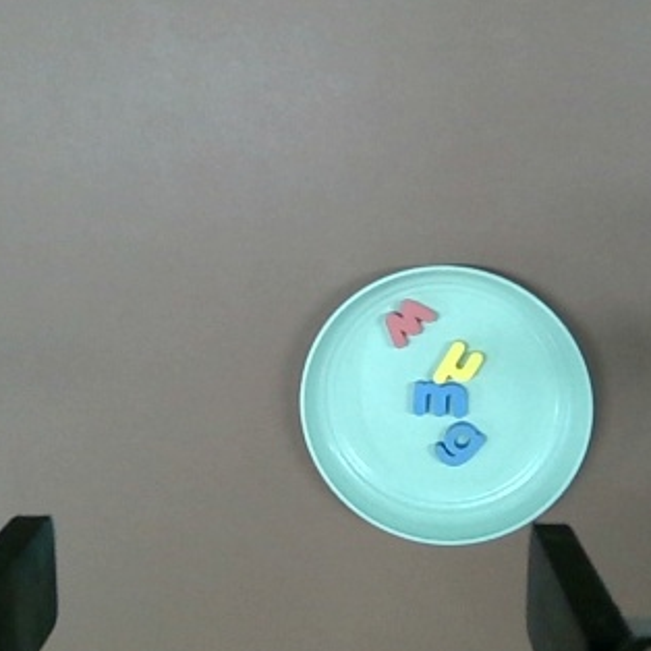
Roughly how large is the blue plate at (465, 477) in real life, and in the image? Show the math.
Real size ≈ 19.9 cm
Edges: (301, 405), (591, 405)
Apparent size = 591 - 301 = 290 px
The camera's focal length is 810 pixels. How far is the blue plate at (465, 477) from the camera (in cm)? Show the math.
Distance = focal length * real size / apparent size = 810 * 19.9 / 290 = 55.6 cm
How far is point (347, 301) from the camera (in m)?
0.549
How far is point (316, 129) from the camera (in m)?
0.563
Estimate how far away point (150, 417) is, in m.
0.610
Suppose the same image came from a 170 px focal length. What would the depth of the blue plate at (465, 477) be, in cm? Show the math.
Distance = focal length * real size / apparent size = 170 * 19.9 / 290 = 11.7 cm
